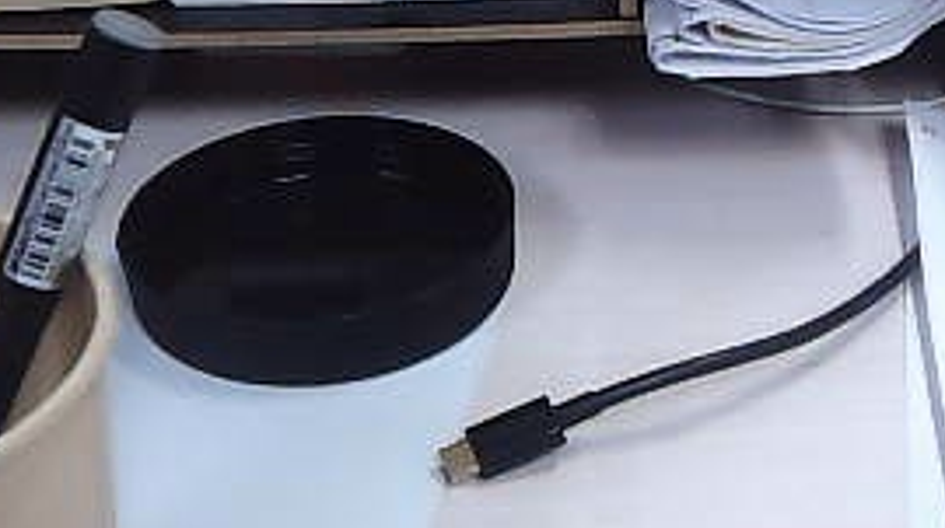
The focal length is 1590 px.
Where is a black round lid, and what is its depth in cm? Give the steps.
Location: (320, 246)
Opposite edges: (120, 250), (512, 250)
Span in the image = 512 - 120 = 392 px
Real span ≈ 9.6 cm
Distance from the camera = focal length × real span / span in the image = 1590 × 9.6 / 392 = 38.9 cm
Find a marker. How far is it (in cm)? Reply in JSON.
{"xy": [110, 71], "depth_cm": 22.2}
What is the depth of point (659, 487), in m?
0.332
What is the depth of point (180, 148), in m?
0.467
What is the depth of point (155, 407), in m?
0.362
